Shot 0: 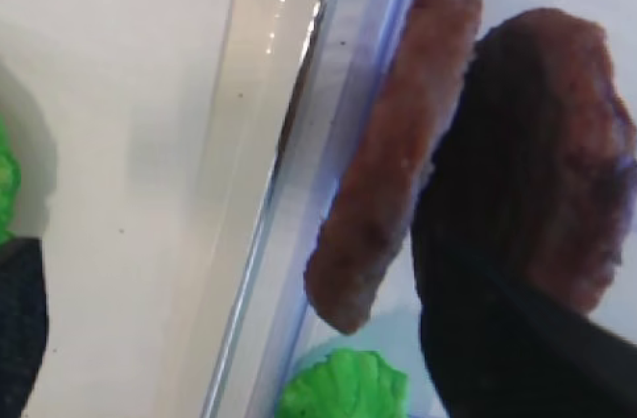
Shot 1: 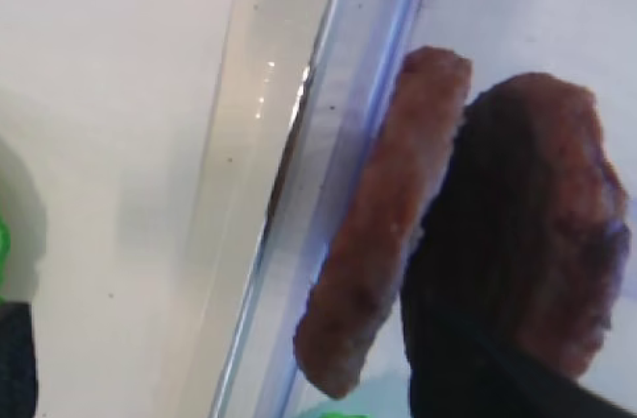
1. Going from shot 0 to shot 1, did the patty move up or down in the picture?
down
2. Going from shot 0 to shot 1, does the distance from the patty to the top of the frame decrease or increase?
increase
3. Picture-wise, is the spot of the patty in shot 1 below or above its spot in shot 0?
below
